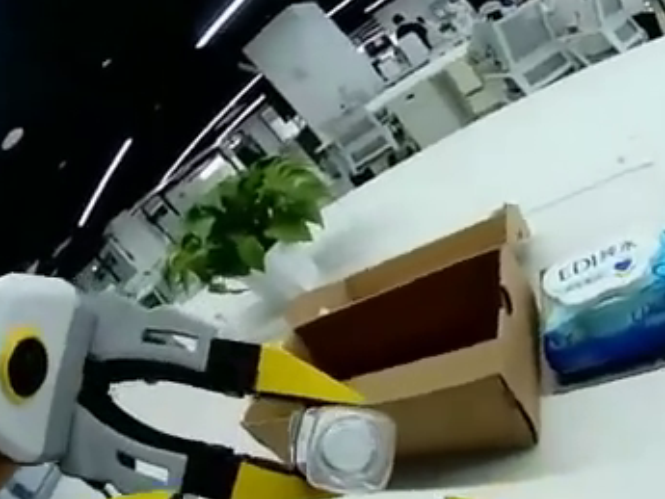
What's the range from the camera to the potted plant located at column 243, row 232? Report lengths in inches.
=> 30 in
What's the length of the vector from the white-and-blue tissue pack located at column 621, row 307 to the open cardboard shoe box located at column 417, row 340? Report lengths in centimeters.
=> 24 cm
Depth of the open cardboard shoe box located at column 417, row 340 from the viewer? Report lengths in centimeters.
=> 44 cm
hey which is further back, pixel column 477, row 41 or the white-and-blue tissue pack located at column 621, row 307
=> pixel column 477, row 41
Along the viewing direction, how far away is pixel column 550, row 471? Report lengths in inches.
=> 9 in
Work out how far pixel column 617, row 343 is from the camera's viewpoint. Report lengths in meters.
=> 0.25 m
